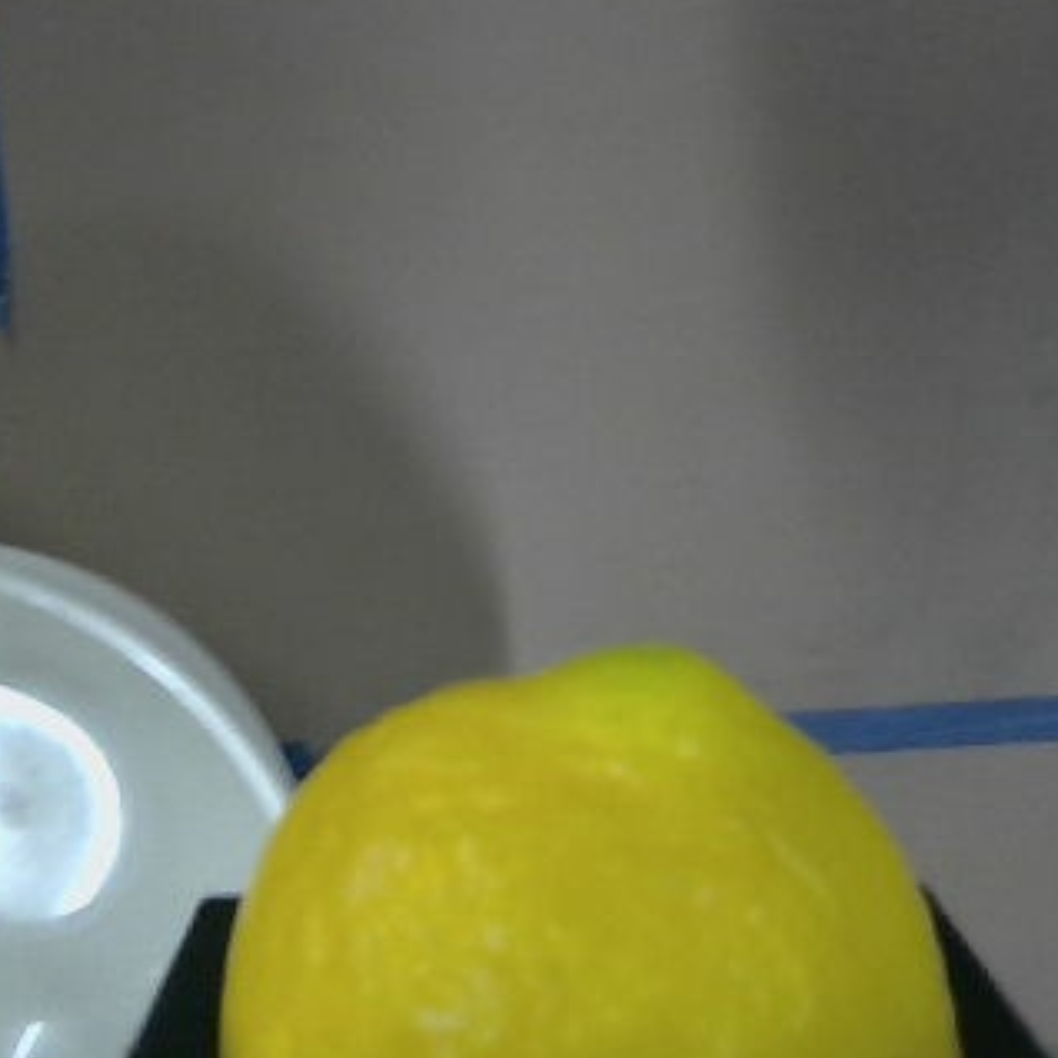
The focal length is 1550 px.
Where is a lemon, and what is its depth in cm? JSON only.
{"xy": [587, 943], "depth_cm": 11.9}
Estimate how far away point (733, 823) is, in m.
0.126
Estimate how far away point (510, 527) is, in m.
0.319
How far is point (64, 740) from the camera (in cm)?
32.4
